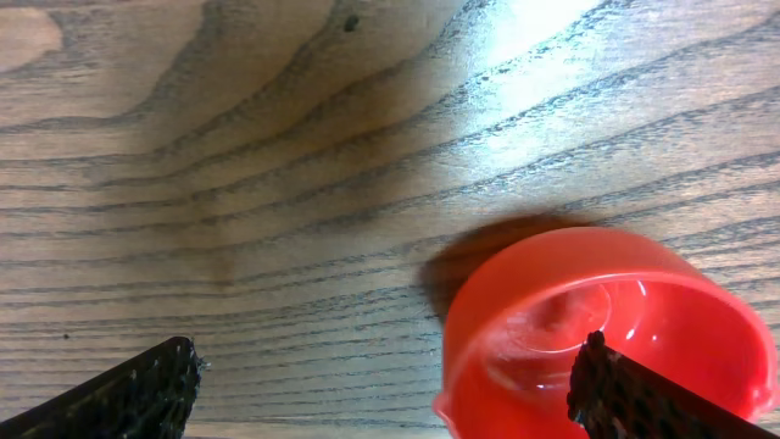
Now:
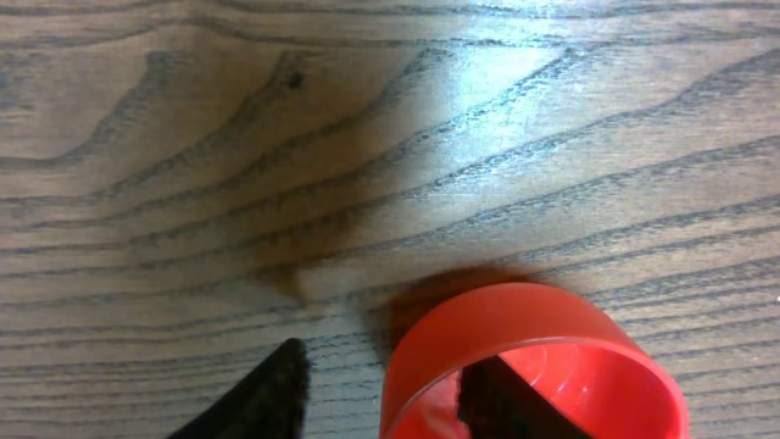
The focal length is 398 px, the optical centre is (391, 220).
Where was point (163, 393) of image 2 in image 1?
[227, 346]
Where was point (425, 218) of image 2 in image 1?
[485, 165]
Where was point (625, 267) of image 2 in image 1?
[698, 212]
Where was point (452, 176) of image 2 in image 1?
[513, 119]
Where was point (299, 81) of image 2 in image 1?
[354, 23]
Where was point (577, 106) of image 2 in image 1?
[650, 37]
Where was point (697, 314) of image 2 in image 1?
[776, 262]
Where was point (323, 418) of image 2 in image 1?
[381, 371]
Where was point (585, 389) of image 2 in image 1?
[655, 337]
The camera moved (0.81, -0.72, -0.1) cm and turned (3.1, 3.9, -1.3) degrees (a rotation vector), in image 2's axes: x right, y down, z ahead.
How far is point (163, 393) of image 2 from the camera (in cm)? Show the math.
In image 1: (227, 346)
Lens distortion: small
With the camera's turn undone = (227, 346) rotated by (-3.1, -3.9, 1.3) degrees = (188, 370)
Disparity in x = 188 - 163 = 25 px
Pixels from centre = 188 - 391 = -203 px
Depth = (focal length · move right - pixels from centre · move ahead) / disparity = (398 · 0.81 - (-203) · (-0.1)) / 25 = (322.38 - 20.3) / 25 = 302.08 / 25 = 12.1 cm
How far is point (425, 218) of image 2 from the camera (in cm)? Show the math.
In image 1: (485, 165)
Lens distortion: small
With the camera's turn undone = (485, 165) rotated by (-3.1, -3.9, 1.3) degrees = (457, 189)
Disparity in x = 457 - 425 = 32 px
Pixels from centre = 457 - 391 = 66 px
Depth = (focal length · move right - pixels from centre · move ahead) / disparity = (398 · 0.81 - 66 · (-0.1)) / 32 = (322.38 - (-6.6)) / 32 = 328.98 / 32 = 10.3 cm
